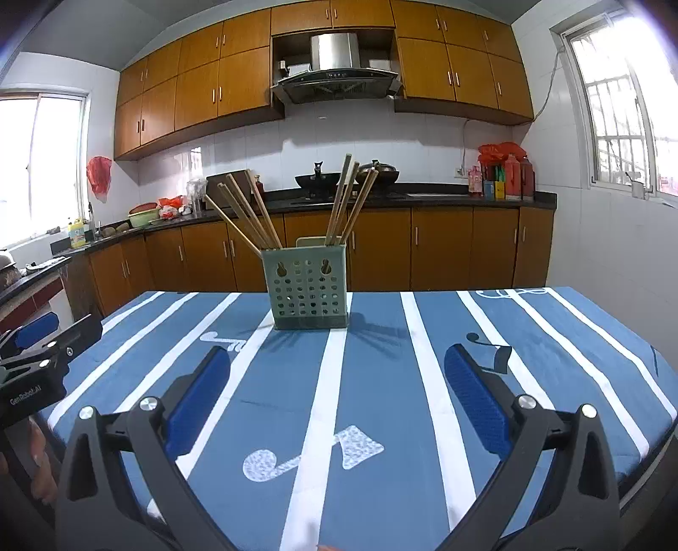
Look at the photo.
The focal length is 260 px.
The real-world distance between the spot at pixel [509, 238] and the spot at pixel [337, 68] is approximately 158.0 centimeters.
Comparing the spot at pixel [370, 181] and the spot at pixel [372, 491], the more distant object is the spot at pixel [370, 181].
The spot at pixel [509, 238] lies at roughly 147.4 centimeters from the camera.
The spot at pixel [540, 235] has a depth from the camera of 144.7 centimeters.
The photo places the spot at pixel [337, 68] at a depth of 126.1 centimeters.
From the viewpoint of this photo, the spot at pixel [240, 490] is 16.0 centimeters away.
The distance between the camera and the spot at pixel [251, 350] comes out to 37.6 centimeters.
